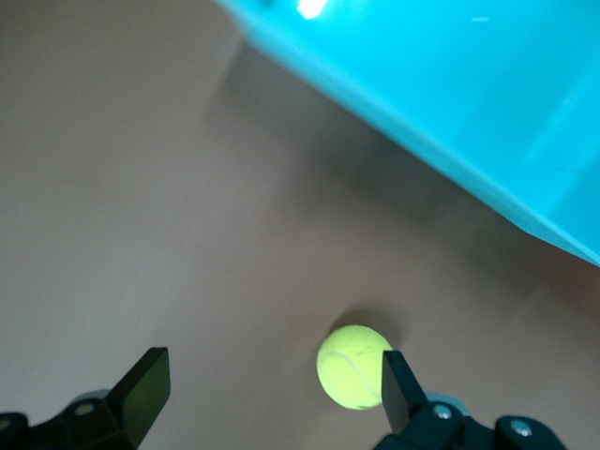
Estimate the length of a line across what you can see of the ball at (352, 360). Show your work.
Actual size ≈ 6.6 cm
Edges: (343, 407), (359, 325)
Size in the image = √((359 - 343)² + (407 - 325)²) = 84 px
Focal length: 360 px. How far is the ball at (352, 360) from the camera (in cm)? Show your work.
Distance = focal length · actual size / size in the image = 360 · 6.6 / 84 = 28.3 cm
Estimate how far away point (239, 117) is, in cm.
29.2
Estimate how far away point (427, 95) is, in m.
0.293
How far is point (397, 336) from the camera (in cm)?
33.6
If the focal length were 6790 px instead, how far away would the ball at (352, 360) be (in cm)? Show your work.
Distance = focal length · actual size / size in the image = 6790 · 6.6 / 84 = 533.5 cm
